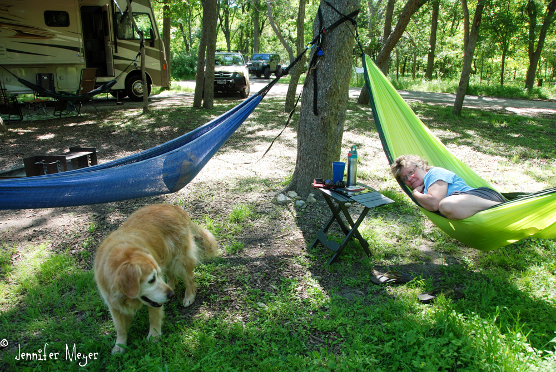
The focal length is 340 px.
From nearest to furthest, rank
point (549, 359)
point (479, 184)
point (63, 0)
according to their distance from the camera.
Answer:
1. point (549, 359)
2. point (479, 184)
3. point (63, 0)

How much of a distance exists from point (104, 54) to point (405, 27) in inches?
328

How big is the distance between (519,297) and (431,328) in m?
0.79

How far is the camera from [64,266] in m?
2.74

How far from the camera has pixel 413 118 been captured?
353cm

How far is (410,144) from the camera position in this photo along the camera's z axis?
3.41 metres

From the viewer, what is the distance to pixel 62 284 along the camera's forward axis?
8.34ft

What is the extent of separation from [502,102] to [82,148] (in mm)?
13095

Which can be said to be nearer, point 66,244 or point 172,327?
point 172,327

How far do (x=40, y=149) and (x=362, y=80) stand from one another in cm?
1386

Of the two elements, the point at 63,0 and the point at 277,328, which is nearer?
the point at 277,328

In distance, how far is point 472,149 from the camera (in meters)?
5.89

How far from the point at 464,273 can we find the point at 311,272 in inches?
46.7

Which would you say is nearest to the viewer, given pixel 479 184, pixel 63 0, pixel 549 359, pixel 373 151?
pixel 549 359

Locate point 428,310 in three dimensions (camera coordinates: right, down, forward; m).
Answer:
(0.97, 0.80, 2.20)

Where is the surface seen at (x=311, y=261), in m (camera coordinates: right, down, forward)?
(0.28, 0.63, 2.83)

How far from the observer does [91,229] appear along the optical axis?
3303mm

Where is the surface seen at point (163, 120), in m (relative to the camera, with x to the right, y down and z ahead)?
(-2.57, -1.48, 7.71)

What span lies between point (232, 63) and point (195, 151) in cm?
1063

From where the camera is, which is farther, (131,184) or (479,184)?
(479,184)

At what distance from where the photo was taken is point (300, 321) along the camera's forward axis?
7.14 ft

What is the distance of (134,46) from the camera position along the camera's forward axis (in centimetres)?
1002

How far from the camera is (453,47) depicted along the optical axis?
23.2m
